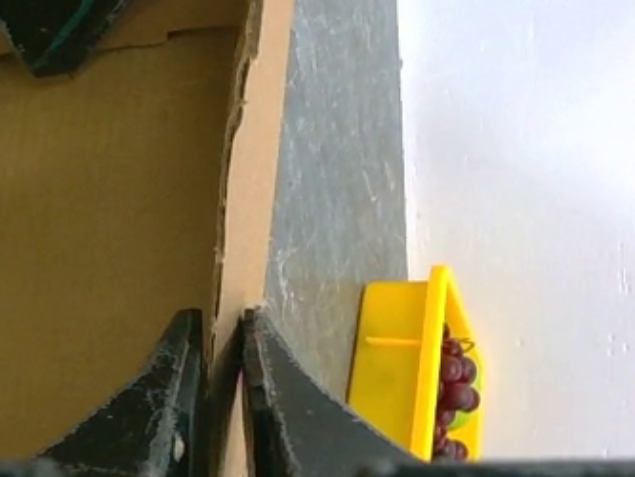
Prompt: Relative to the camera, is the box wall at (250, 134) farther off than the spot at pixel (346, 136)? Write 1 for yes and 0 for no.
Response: 0

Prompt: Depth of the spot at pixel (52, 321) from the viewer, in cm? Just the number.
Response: 18.3

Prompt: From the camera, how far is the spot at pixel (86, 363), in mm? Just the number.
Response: 180

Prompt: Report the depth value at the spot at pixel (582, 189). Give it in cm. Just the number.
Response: 68.1

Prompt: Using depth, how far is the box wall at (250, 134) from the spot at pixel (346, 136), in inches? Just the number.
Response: 15.0

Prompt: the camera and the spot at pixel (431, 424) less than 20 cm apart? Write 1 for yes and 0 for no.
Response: 0

